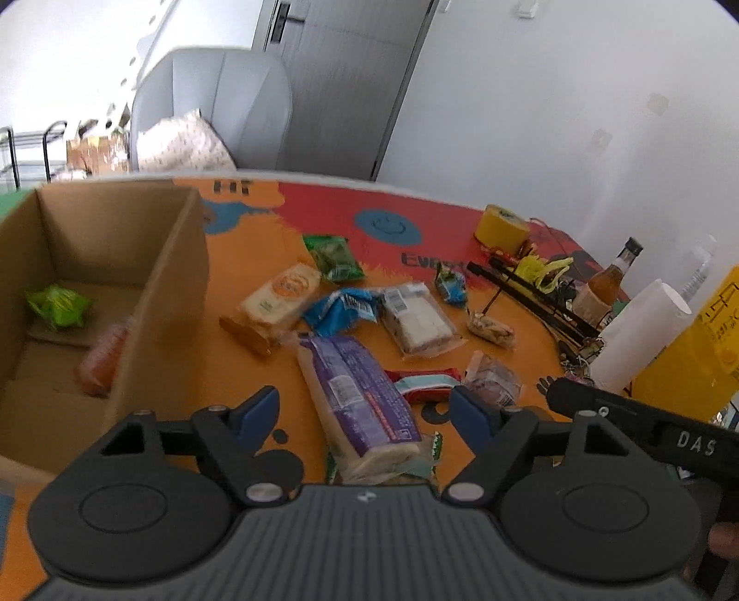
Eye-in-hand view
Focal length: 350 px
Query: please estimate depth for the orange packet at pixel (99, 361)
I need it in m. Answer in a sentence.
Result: It's about 0.173 meters away.
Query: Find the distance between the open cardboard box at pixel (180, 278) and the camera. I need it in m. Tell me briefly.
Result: Estimated at 0.178 meters.
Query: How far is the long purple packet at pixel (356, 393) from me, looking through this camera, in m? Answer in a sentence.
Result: It's about 0.198 meters away.
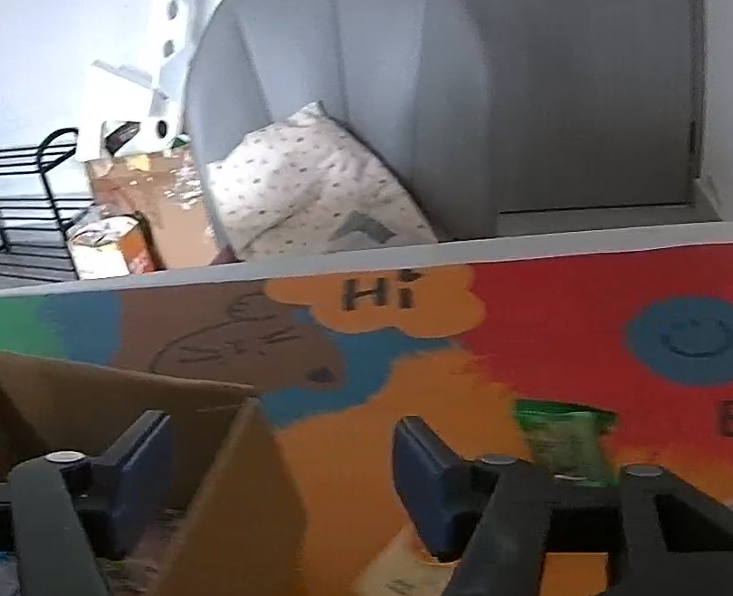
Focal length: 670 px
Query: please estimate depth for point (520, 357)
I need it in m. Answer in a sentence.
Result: It's about 0.403 meters away.
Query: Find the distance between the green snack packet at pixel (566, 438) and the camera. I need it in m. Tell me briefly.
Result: Estimated at 0.301 meters.
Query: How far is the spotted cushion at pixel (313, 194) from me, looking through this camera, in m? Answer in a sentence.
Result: It's about 0.962 meters away.
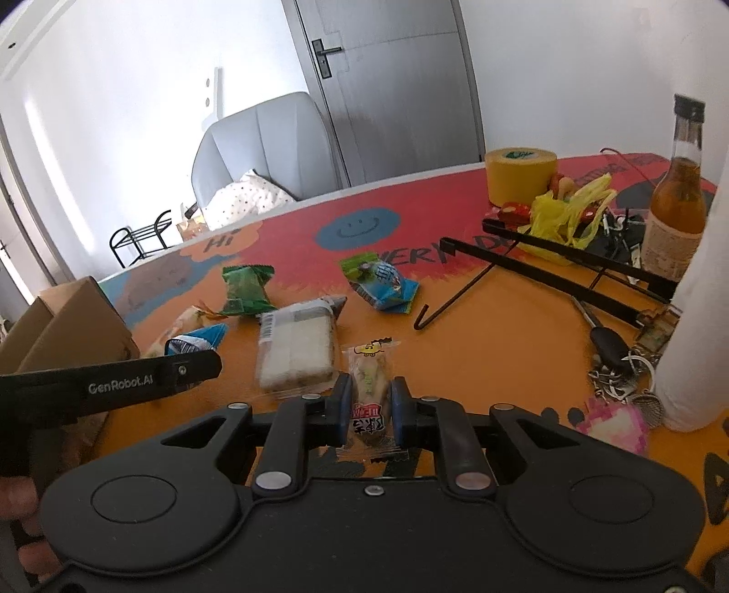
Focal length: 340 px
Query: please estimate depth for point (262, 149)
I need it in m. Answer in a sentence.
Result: It's about 0.947 meters away.
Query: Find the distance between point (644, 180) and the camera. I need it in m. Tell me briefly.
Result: Estimated at 0.327 meters.
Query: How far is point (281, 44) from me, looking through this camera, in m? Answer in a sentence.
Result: It's about 1.362 meters away.
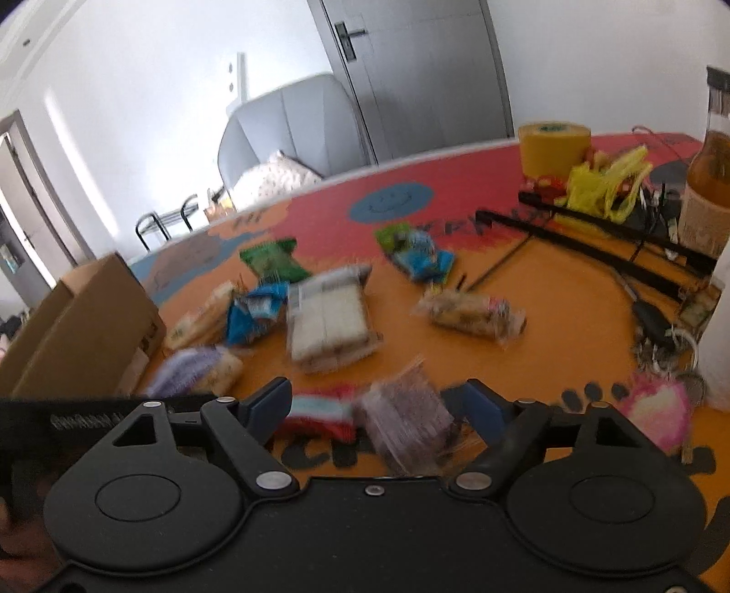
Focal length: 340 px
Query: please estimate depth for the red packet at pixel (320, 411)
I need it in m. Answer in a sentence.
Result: It's about 0.169 meters away.
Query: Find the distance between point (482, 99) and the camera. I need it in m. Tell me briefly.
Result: Estimated at 1.539 meters.
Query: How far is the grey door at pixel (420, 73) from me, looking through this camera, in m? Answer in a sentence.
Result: It's about 1.482 meters away.
